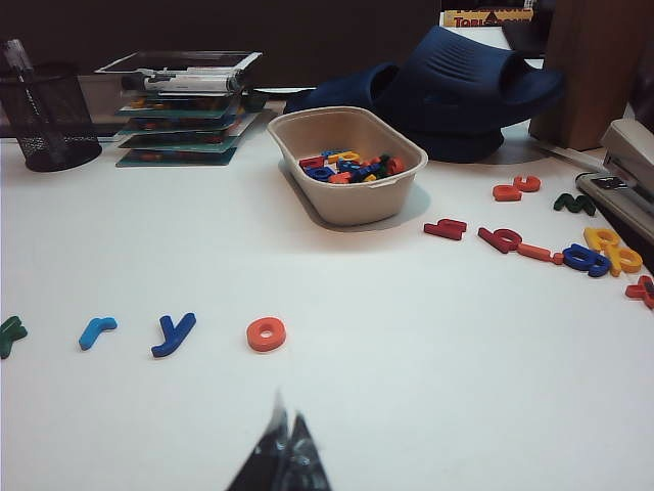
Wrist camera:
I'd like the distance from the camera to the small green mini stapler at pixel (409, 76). The camera can't see the small green mini stapler from here.
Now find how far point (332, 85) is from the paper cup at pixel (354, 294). This photo doesn't show any paper cup.
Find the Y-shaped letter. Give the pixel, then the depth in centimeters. (173, 333), 29.7 cm
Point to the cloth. This photo doesn't show any cloth.
